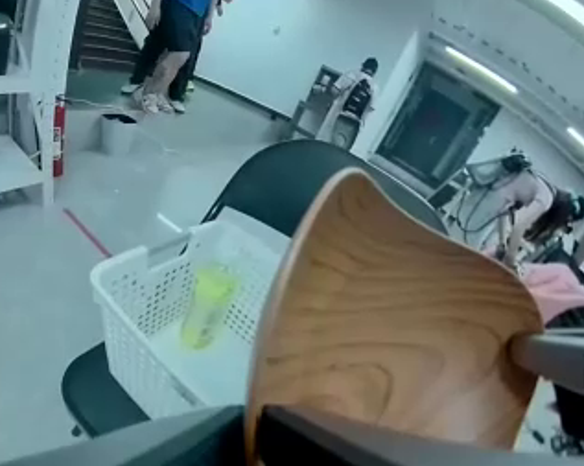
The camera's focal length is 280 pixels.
The 3D distance between the surface at (15, 415) and the surface at (264, 194) comes to 848 mm.
The scene depth at the surface at (485, 266) is 185 mm.
Seen from the camera, the surface at (422, 321) lies at a depth of 183 mm.
